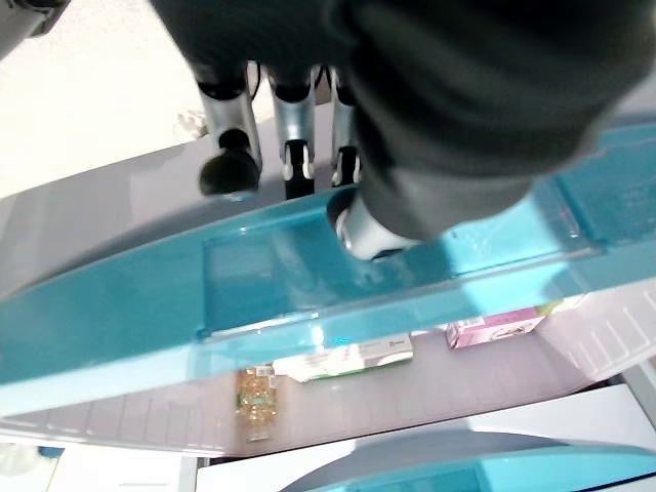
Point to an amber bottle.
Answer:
(256,403)

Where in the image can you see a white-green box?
(344, 359)

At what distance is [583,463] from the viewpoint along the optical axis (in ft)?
0.788

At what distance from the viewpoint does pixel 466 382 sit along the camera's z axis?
0.320 metres

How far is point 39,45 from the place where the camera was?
0.489m

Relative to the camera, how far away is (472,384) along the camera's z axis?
31.8 centimetres

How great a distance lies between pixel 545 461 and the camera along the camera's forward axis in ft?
0.802
